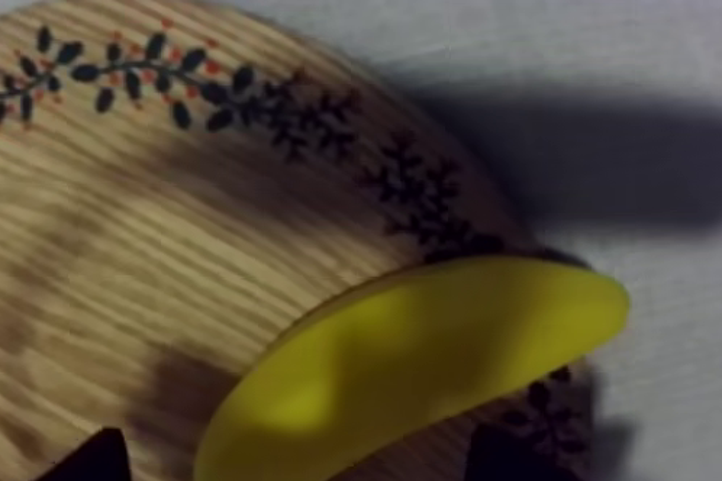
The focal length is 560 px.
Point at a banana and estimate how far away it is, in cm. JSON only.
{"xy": [409, 362], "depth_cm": 12.5}
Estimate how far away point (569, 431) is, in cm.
14.5
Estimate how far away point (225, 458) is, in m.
0.150
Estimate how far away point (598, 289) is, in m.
0.117
